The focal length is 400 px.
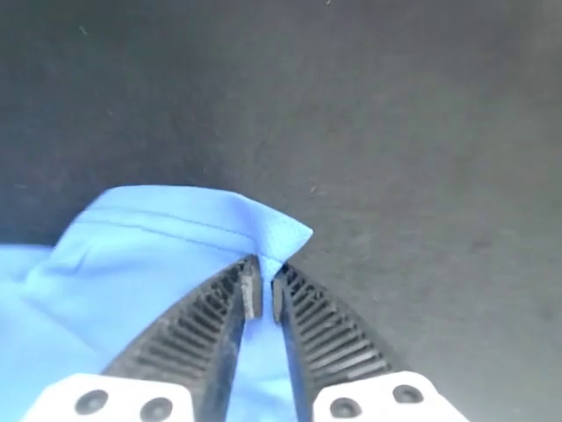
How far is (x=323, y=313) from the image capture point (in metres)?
0.103

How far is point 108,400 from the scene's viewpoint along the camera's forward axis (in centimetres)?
7.3

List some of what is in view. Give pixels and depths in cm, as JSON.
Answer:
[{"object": "blue shirt", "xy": [133, 255], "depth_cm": 16.4}]

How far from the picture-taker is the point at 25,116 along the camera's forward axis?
19.0 cm

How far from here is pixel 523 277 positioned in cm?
21.5

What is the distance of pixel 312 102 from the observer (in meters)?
0.201

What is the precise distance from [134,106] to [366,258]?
139 millimetres

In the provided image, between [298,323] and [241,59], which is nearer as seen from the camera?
[298,323]

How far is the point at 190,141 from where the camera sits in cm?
19.8

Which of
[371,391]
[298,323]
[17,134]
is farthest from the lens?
[17,134]

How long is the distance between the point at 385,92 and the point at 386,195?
0.053m

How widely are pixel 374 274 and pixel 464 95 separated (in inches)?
4.12

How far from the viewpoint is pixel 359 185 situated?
205 millimetres

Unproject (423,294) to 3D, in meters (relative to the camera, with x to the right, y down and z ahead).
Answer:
(0.077, 0.047, 0.210)

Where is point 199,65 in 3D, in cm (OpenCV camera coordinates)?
(-3.8, -6.8, 19.6)

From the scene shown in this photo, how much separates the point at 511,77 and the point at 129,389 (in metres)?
0.227

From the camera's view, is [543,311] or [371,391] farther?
[543,311]

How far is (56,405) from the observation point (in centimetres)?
7.1
